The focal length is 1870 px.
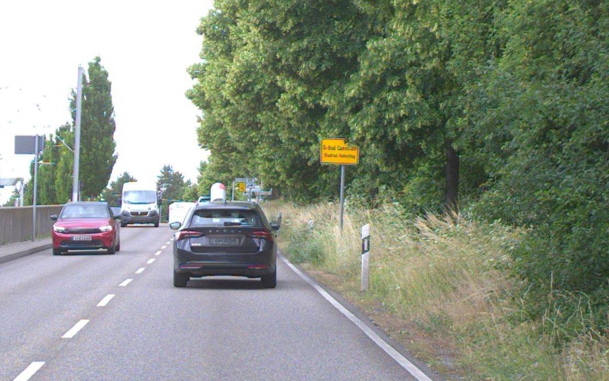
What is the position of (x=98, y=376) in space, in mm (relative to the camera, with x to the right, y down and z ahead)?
(-1749, 1568, 15807)

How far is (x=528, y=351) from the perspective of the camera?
16.4 meters

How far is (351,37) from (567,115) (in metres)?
19.1

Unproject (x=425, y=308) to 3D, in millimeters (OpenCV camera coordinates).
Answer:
(1634, 1591, 25326)

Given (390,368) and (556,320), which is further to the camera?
(390,368)

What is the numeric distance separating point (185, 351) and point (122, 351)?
0.63 metres

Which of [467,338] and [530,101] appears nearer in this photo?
[530,101]

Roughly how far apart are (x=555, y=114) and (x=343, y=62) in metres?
19.2

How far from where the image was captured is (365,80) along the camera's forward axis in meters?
36.0

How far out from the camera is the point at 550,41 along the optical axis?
59.5 feet

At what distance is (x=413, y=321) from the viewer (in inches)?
935

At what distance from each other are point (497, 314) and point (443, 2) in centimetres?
352

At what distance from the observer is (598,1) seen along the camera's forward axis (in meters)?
17.9

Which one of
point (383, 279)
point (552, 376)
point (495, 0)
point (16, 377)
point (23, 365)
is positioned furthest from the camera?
point (383, 279)

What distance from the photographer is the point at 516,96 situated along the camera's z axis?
16.6m

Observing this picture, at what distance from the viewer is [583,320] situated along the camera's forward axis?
1577 cm

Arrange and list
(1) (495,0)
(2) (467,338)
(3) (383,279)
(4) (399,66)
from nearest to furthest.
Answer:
(1) (495,0) → (2) (467,338) → (3) (383,279) → (4) (399,66)

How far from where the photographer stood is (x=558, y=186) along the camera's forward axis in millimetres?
17318

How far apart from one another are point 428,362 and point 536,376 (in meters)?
3.60

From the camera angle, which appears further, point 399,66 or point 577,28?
point 399,66

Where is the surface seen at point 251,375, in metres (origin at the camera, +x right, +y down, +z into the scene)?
(-0.46, 1.59, 16.09)

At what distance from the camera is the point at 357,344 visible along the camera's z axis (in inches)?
777

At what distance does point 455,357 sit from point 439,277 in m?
7.72
